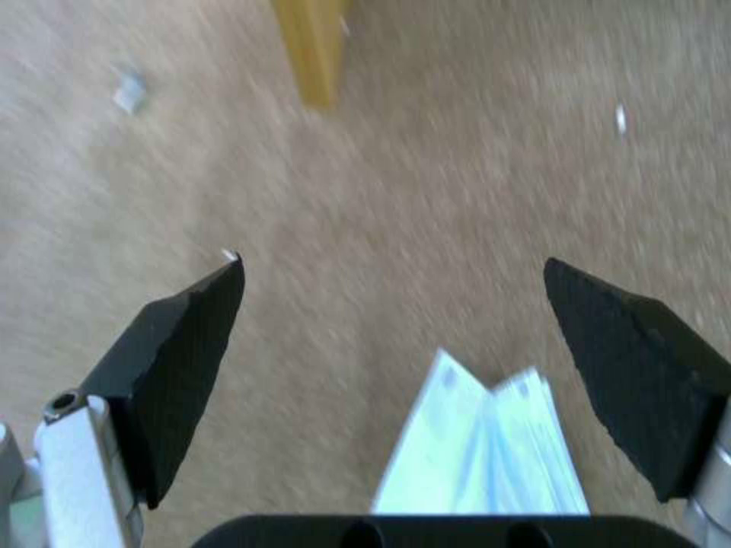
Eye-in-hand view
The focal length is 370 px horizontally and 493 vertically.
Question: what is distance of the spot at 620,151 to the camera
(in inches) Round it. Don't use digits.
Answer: Ten inches

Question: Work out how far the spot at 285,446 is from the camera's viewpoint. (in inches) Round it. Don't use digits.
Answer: Ten inches

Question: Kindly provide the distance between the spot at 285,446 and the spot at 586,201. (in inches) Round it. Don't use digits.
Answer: Ten inches

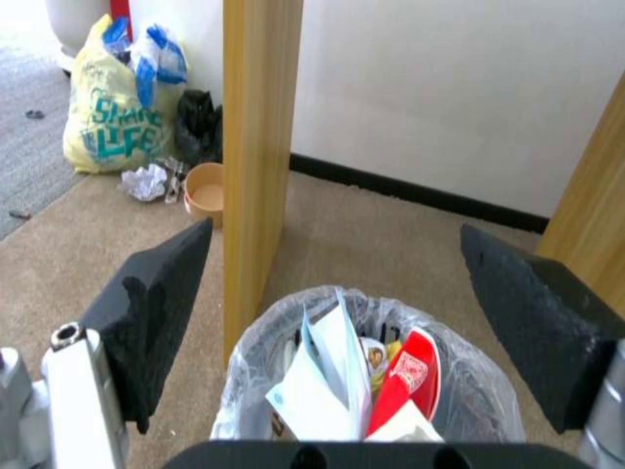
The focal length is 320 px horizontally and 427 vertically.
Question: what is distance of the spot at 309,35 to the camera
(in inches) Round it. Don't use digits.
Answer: Thirty-six inches

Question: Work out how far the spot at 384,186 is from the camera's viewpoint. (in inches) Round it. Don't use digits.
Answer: Forty-two inches

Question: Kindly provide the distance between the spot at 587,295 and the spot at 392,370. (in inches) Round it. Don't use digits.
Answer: Seven inches

